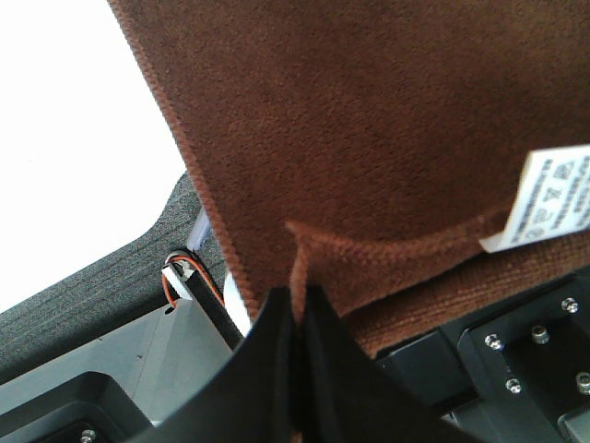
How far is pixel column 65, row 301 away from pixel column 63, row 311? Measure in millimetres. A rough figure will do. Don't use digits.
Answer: twenty-nine millimetres
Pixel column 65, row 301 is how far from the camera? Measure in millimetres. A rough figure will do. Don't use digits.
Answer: one thousand forty-one millimetres
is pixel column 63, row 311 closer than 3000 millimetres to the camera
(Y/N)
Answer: Y
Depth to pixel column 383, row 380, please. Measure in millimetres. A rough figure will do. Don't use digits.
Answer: seventy-six millimetres
